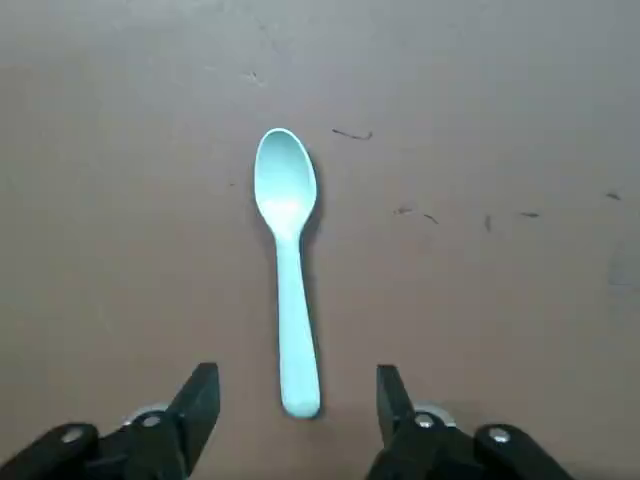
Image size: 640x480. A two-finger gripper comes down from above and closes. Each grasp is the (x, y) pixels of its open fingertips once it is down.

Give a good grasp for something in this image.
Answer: [[261, 278], [323, 277]]

